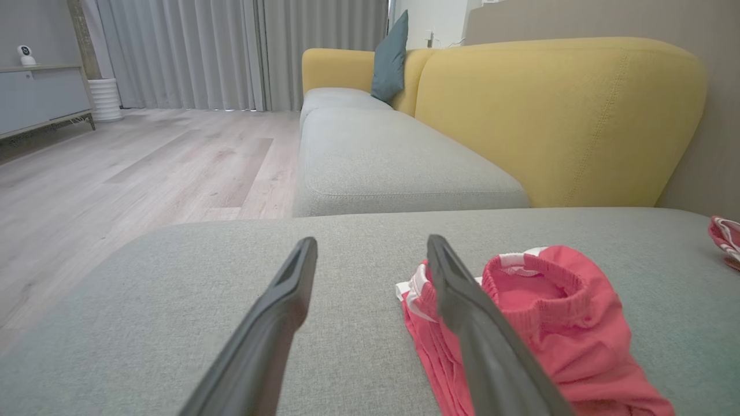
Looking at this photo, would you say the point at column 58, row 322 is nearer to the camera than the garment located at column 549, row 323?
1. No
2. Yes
1. No
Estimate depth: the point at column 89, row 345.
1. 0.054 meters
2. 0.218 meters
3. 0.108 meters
2. 0.218 meters
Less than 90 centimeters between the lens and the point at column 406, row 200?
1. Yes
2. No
1. Yes
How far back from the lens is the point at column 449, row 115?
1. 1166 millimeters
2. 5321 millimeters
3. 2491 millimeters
1. 1166 millimeters
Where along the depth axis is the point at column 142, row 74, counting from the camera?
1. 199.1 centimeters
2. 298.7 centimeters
2. 298.7 centimeters
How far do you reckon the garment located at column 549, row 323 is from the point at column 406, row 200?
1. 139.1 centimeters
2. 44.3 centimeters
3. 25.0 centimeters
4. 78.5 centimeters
2. 44.3 centimeters
